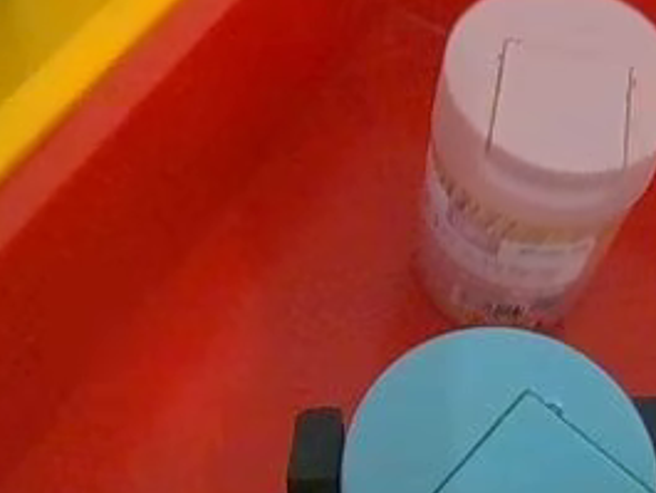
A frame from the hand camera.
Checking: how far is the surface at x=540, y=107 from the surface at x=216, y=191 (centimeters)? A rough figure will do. About 10 centimeters.
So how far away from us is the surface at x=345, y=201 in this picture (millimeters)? About 270 millimeters.
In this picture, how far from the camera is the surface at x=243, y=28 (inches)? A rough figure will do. About 9 inches.
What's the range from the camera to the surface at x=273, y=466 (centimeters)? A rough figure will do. About 24 centimeters.
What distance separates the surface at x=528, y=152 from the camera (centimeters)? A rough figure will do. About 18 centimeters.
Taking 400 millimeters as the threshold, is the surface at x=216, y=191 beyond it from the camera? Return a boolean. False
